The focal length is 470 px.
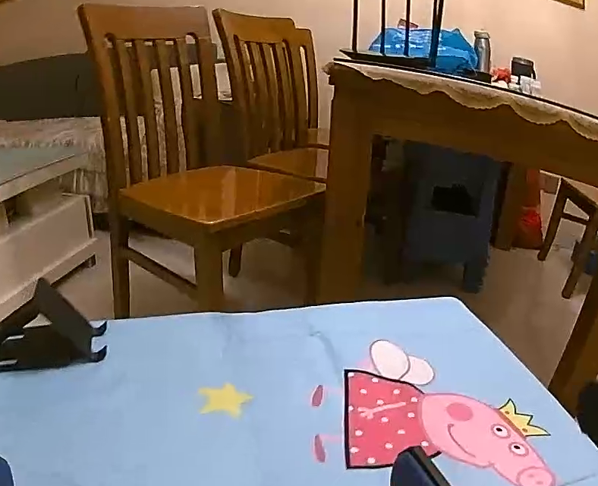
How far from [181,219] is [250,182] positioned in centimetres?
31.7

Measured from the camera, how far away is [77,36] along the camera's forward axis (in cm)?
253.0

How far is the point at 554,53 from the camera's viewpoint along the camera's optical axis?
6.815 ft

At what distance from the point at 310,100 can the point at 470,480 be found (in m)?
1.826

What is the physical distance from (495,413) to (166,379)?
0.338m

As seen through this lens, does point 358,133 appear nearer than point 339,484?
No

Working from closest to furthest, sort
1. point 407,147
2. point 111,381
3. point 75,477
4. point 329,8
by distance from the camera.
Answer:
point 75,477 → point 111,381 → point 407,147 → point 329,8

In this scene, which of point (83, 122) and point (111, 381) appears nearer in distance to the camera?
point (111, 381)

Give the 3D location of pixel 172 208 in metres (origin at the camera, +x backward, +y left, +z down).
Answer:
(-0.991, 0.272, -0.079)

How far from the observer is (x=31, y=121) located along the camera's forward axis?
2517mm

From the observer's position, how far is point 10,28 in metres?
2.566

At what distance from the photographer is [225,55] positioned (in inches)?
54.34

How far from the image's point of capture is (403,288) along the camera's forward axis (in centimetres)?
170.1

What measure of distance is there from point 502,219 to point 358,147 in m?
1.470

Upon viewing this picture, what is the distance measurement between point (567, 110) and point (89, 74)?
8.070 ft

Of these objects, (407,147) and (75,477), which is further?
(407,147)

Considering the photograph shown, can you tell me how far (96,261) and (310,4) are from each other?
172.1cm

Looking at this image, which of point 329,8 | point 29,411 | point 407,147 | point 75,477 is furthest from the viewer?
point 329,8

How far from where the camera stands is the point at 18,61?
2.642 meters

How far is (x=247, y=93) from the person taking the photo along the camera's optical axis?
146.9 cm

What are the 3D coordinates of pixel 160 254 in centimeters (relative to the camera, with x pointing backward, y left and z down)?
(-176.4, 53.8, 3.8)

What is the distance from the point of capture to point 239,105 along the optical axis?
4.720 feet

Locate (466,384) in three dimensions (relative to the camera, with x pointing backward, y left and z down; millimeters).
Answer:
(-465, -186, 142)
